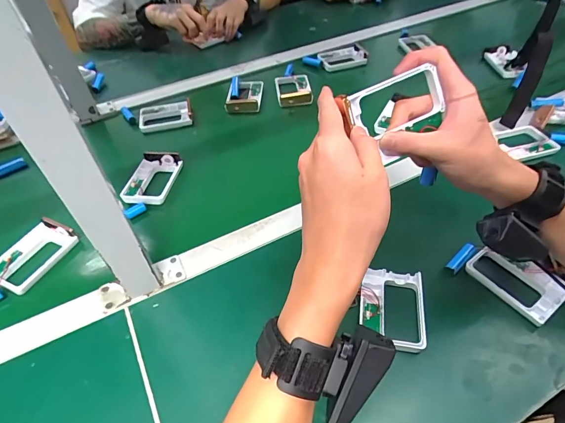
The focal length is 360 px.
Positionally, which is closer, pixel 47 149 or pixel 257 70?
pixel 47 149

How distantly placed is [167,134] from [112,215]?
0.378m

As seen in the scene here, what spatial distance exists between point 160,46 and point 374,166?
92.0 centimetres

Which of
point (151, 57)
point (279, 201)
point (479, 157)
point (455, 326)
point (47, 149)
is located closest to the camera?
point (47, 149)

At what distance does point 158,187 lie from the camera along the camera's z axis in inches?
22.95

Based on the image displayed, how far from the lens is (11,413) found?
13.92 inches

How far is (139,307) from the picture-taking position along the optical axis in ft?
1.395

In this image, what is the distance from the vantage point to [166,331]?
0.401m

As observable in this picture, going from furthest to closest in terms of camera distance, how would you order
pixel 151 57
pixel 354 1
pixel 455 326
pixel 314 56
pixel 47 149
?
pixel 354 1
pixel 151 57
pixel 314 56
pixel 455 326
pixel 47 149

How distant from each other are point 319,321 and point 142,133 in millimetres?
586

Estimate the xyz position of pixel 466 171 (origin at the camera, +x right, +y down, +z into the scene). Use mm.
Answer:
(160, -35, 315)

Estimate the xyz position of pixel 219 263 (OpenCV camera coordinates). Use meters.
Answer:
(-0.083, 0.068, 0.474)

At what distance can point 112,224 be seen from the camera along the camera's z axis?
0.345 metres

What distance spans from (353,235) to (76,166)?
22.4 cm

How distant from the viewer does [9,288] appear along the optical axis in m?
0.450

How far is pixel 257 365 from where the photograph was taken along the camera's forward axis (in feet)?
0.790

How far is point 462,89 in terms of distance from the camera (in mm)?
312

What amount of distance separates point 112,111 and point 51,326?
469mm

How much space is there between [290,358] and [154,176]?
1.486 ft

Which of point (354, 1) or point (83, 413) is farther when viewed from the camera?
point (354, 1)

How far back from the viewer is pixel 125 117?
0.721 m

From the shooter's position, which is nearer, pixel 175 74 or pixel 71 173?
pixel 71 173

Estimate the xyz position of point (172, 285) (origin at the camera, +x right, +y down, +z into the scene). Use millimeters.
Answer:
(-135, 90, 445)
